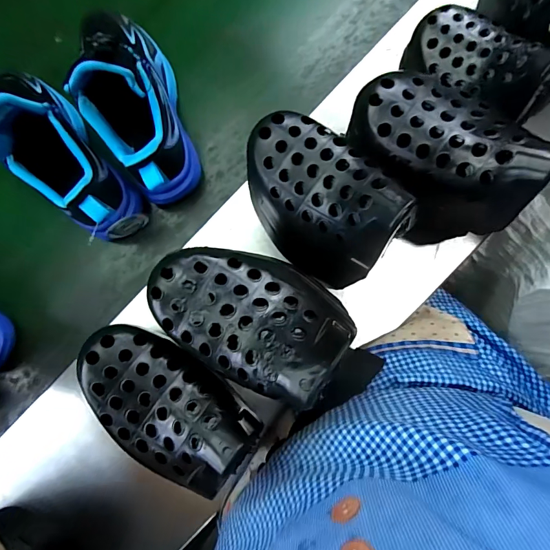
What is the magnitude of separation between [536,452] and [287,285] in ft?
0.553

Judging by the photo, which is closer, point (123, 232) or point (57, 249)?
point (123, 232)

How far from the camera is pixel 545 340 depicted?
48.0 cm

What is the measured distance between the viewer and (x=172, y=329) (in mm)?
255

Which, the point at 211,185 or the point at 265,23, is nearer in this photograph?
the point at 211,185

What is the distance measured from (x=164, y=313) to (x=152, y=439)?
0.302 feet

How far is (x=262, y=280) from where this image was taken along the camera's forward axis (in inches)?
10.25

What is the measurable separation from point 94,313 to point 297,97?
0.366m

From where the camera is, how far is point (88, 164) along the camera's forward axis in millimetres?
376

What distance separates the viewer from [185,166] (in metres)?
0.419

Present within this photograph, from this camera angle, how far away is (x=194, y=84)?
18.59 inches

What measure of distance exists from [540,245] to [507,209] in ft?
0.970

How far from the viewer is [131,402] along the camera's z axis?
0.263 metres

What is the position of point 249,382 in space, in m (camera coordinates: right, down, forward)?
(-0.017, 0.070, 0.238)

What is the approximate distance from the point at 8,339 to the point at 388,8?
612 mm

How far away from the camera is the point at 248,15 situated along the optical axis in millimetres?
511

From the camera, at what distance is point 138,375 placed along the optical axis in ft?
0.868

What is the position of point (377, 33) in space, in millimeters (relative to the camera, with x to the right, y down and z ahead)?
(120, -286, 456)

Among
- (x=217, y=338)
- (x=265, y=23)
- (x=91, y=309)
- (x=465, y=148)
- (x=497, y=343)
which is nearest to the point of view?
(x=217, y=338)

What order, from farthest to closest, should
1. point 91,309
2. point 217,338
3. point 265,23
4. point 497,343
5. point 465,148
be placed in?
point 265,23 > point 91,309 > point 497,343 > point 465,148 > point 217,338

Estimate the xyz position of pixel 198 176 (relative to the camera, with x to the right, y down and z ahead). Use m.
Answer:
(-0.091, -0.115, 0.439)

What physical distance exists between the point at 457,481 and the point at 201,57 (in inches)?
20.46
